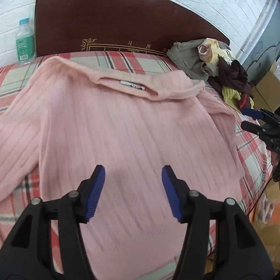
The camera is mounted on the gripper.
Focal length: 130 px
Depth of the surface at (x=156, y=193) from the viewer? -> 0.189 m
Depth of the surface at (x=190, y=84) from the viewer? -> 0.278 m
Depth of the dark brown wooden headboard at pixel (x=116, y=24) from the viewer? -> 0.299 m
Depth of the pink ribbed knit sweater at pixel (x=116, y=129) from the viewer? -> 0.217 m
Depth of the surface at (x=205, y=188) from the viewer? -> 0.218 m
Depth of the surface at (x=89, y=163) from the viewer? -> 0.177 m
